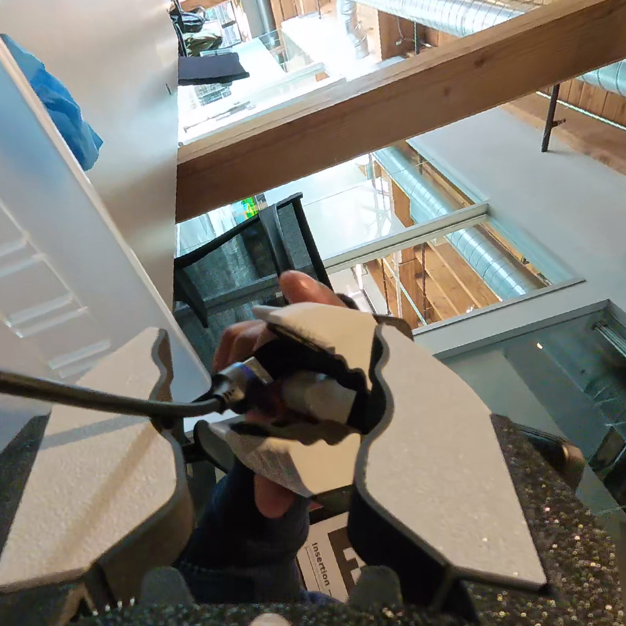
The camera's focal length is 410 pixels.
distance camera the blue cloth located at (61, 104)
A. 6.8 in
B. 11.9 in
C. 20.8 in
B
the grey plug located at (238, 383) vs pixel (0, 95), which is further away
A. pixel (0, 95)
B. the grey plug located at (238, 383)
B
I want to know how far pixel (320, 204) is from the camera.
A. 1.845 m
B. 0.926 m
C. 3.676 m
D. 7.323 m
C
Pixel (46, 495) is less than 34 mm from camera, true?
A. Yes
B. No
B
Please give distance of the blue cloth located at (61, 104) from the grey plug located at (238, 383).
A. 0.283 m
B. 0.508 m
A
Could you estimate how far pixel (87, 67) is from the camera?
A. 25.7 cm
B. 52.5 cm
B
